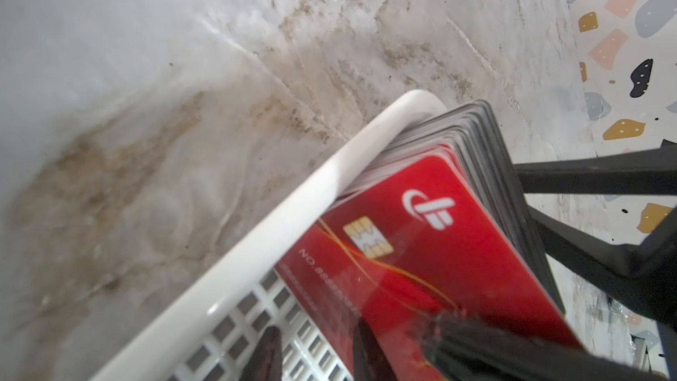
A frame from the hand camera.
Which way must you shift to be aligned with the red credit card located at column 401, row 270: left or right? right
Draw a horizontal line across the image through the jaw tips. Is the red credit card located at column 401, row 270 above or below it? above
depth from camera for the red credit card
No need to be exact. ~3 in
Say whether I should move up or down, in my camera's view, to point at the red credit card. up
